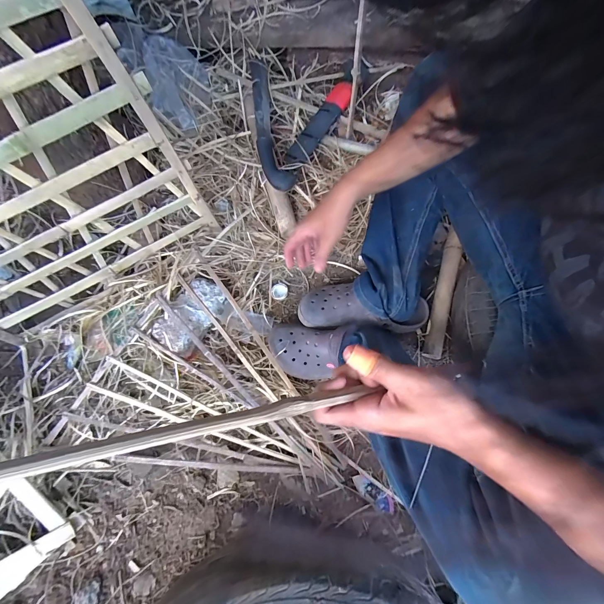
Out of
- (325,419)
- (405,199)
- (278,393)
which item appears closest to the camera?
(325,419)

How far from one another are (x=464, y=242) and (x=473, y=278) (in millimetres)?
93

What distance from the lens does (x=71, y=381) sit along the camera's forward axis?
645mm

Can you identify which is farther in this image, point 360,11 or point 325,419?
point 360,11

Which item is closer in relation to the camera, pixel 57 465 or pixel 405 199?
pixel 57 465

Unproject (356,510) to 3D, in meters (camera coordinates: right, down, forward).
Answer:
(0.106, 0.402, 0.579)

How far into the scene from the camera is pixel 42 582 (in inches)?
22.05

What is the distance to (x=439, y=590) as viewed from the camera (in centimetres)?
53.9

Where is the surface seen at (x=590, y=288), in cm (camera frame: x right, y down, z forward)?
(36.3, -1.6, 37.9)

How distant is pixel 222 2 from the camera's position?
791mm

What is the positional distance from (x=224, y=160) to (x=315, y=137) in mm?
251

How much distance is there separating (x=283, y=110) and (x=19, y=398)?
36.19 inches

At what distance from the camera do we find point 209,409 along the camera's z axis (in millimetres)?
603

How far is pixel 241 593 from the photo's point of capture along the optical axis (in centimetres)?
38.6

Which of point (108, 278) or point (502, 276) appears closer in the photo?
point (502, 276)

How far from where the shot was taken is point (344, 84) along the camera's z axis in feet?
2.58

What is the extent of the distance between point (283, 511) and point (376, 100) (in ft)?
3.43

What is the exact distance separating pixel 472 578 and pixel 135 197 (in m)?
0.69

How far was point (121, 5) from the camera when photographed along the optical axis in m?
0.77

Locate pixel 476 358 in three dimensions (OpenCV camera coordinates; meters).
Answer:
(0.310, 0.100, 0.533)

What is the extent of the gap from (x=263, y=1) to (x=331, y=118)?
1.106 feet

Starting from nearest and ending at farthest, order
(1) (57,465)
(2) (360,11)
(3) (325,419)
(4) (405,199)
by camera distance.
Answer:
(1) (57,465) → (3) (325,419) → (4) (405,199) → (2) (360,11)

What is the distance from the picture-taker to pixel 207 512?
58.0cm
